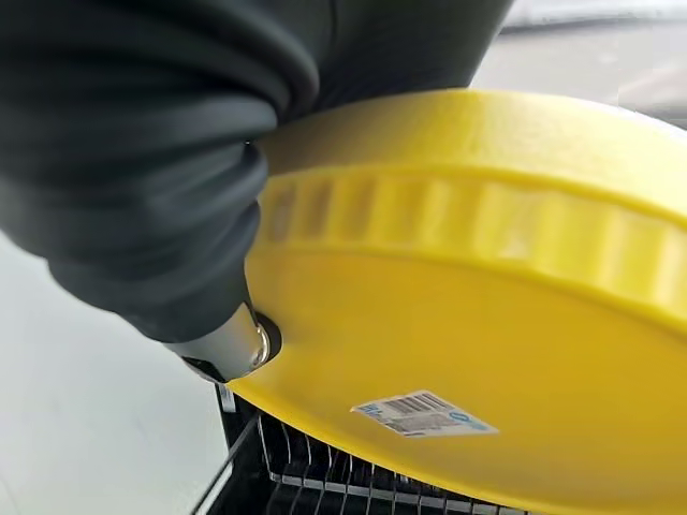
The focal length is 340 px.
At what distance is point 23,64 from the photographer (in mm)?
40

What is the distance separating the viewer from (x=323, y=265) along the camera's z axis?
0.279 ft

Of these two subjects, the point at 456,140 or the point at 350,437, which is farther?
the point at 350,437

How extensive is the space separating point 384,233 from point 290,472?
1.154 ft

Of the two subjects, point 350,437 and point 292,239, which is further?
point 350,437

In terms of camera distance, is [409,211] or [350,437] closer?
[409,211]

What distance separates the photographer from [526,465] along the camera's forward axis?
0.153 metres

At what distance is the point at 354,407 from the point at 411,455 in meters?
0.047

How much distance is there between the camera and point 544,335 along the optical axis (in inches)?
3.18

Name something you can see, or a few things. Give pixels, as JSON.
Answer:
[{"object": "barcode sticker", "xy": [422, 413]}]

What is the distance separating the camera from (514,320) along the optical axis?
0.080m

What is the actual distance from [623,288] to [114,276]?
8.4 cm

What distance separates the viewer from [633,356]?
3.03 inches

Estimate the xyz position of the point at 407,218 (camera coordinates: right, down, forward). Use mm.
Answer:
(15, -10, 61)

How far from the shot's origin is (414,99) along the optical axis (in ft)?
0.220

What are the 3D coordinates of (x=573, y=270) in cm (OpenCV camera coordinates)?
(3.9, 0.0, 5.3)

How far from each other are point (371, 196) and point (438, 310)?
4.0cm

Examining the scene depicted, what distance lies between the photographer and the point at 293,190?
0.072 metres
